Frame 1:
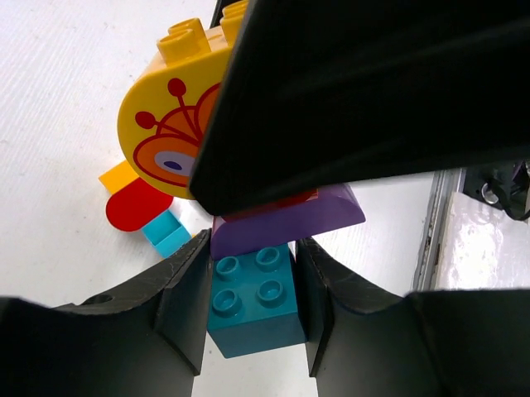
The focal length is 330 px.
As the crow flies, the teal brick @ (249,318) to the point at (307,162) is 2.5 inches.
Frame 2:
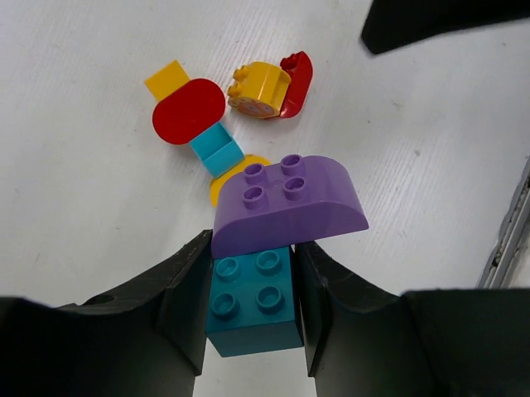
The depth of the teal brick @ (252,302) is 4.4 inches.
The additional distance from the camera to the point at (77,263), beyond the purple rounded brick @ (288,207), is 7.6 inches.
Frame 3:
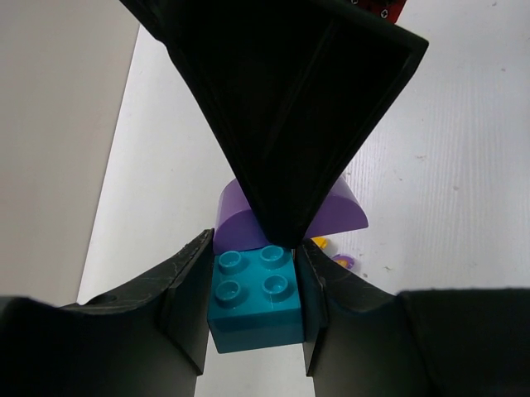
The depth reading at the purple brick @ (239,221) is 4.9 inches.
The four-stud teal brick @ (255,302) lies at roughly 4.2 inches from the camera.
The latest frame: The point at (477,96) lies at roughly 14.8 inches from the camera.
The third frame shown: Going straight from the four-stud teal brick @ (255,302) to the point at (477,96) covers 15.8 inches.
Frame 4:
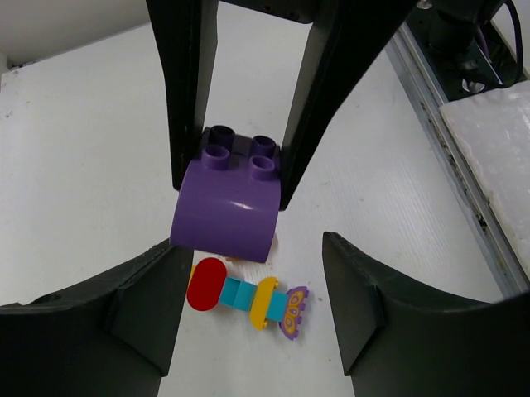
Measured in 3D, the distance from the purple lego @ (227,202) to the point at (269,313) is 11.9 inches.
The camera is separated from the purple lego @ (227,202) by 4.0 inches.
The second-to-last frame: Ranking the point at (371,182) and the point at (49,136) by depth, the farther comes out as the point at (49,136).
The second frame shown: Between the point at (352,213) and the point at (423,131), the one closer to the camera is the point at (352,213).
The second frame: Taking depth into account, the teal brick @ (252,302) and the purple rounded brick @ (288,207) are 1.4 inches apart.
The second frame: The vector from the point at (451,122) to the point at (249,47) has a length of 8.7 inches.
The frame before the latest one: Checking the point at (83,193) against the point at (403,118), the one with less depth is the point at (403,118).
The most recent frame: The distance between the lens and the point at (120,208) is 19.5 inches.
